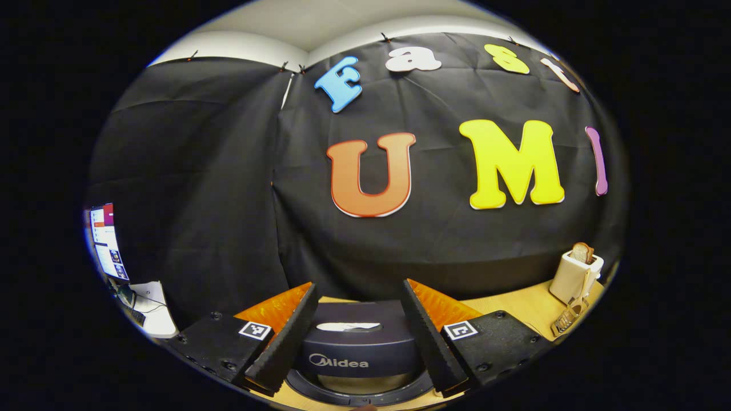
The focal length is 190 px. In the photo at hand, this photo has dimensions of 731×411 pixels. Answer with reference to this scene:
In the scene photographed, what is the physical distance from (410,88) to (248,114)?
0.71 m

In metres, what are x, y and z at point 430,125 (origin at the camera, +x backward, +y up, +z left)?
(-0.477, 0.286, -0.204)

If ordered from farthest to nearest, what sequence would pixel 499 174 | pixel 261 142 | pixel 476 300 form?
pixel 261 142 → pixel 476 300 → pixel 499 174

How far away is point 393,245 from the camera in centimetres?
52.3

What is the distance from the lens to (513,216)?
380 mm

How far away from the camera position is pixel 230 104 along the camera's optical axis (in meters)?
0.52

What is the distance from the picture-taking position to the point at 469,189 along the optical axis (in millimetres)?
440

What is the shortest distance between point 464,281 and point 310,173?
68.0 cm

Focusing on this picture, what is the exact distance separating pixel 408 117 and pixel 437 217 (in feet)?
1.22

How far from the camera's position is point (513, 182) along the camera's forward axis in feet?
1.20

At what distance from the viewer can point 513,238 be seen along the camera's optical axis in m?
0.38

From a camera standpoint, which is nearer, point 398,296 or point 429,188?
point 429,188

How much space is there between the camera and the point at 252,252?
611 mm

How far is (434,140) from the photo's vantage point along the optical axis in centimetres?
47.5

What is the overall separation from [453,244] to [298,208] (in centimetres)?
54.5

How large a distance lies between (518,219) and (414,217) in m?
0.32

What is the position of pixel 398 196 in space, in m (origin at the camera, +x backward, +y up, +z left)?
(-0.522, 0.036, -0.100)

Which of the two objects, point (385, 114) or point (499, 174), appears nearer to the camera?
point (499, 174)

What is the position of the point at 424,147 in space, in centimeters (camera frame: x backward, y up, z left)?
(-49.4, 20.3, -17.8)

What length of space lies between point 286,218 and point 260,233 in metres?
0.13

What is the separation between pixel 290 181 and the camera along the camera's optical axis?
66.4 cm

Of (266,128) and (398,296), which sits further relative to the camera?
(266,128)

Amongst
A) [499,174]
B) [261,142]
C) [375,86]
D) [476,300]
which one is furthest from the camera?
[261,142]
